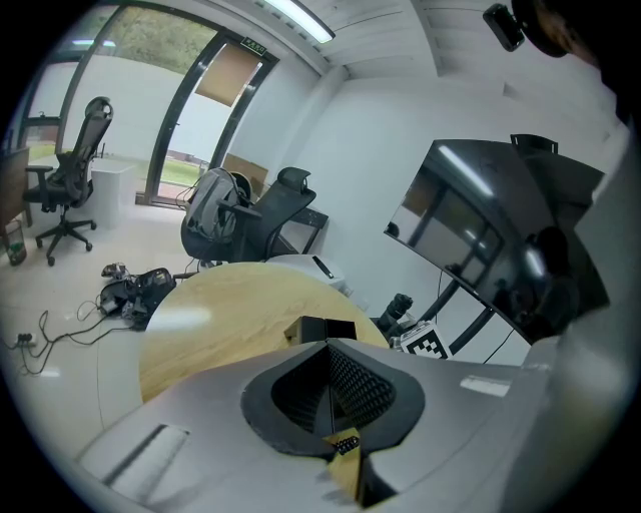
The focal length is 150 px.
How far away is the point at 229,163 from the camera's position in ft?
4.831

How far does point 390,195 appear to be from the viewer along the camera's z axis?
102.7 centimetres

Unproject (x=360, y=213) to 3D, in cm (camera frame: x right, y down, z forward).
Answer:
(30.9, -35.1, 118.4)

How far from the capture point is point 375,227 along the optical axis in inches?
43.49

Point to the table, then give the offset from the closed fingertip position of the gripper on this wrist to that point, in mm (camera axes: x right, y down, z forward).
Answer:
(221, 322), offset (-193, 67, 125)

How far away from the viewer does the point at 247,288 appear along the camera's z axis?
0.345 metres

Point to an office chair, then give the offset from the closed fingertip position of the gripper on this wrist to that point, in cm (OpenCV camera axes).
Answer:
[265, 215], offset (-39.6, -33.7, 87.5)

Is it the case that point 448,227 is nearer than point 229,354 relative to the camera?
No

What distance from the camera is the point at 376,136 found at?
1080 mm

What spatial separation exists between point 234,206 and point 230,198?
0.496ft

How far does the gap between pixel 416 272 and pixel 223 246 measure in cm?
119.9

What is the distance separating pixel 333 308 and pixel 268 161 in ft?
6.876

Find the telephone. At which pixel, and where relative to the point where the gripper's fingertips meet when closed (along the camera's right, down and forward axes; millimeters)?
(323, 330), offset (-7, 70, 129)

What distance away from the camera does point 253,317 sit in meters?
0.285

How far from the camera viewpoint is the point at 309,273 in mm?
1021

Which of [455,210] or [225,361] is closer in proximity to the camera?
[225,361]

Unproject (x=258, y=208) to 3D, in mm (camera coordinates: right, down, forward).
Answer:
(-472, -359, 1049)

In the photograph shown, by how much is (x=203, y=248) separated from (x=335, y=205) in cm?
108.6

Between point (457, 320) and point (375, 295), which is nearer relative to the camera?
point (457, 320)

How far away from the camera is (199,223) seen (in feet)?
2.185
